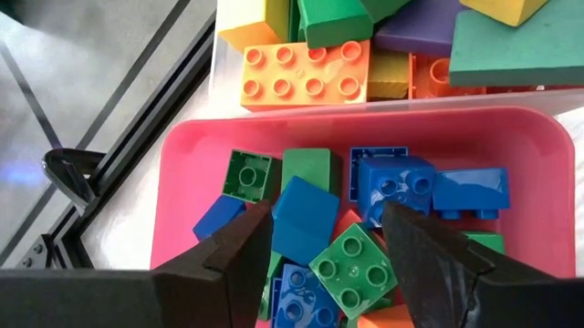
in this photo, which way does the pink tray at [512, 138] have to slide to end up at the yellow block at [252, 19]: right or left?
Left

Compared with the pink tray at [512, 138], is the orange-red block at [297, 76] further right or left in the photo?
Left

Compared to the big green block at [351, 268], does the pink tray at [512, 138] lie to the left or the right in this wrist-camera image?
Right

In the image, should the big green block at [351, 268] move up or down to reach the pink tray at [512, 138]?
Up

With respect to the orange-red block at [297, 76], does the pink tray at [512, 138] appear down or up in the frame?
Down

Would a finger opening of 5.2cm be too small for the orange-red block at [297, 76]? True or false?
False

